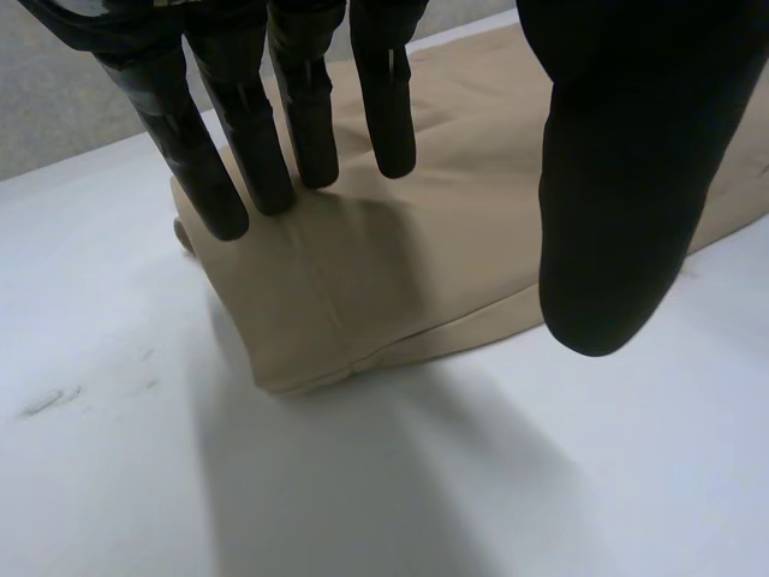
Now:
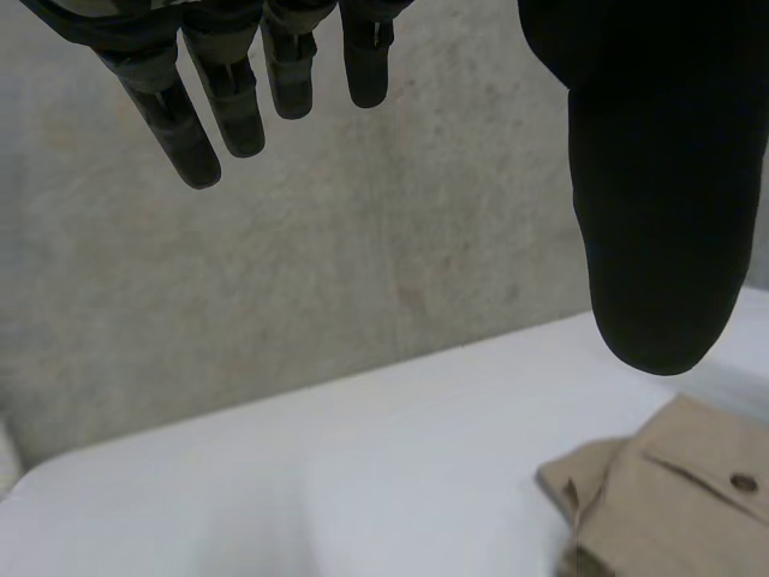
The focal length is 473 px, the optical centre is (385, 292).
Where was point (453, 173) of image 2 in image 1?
out of view
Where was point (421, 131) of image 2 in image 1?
out of view
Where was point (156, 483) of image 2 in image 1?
[43, 196]
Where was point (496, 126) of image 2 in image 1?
out of view
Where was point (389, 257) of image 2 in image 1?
out of view
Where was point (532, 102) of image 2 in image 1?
out of view
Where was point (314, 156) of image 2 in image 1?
out of view
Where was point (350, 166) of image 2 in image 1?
out of view
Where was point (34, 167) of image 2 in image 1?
out of view
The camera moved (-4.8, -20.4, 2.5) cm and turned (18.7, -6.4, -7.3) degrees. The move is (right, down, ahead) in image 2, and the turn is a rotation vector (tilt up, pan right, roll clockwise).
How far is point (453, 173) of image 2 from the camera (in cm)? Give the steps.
In image 1: out of view, so can't triangulate
Depth by eye ~ 73.7 cm
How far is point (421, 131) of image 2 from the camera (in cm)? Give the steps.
In image 1: out of view, so can't triangulate
Depth by eye ~ 70.8 cm
